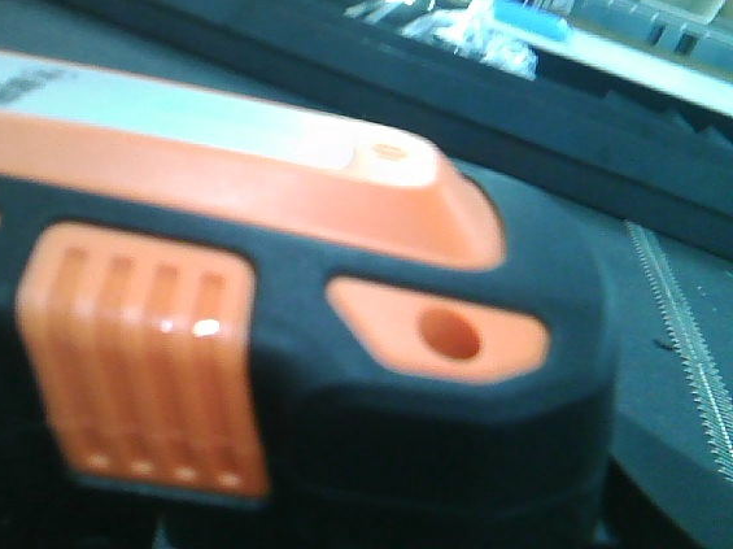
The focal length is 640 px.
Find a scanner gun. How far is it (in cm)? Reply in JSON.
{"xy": [228, 314], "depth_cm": 6.0}
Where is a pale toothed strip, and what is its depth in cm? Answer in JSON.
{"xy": [681, 340], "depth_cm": 46.2}
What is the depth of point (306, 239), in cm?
6.8
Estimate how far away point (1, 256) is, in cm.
6.1
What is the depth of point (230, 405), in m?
0.067
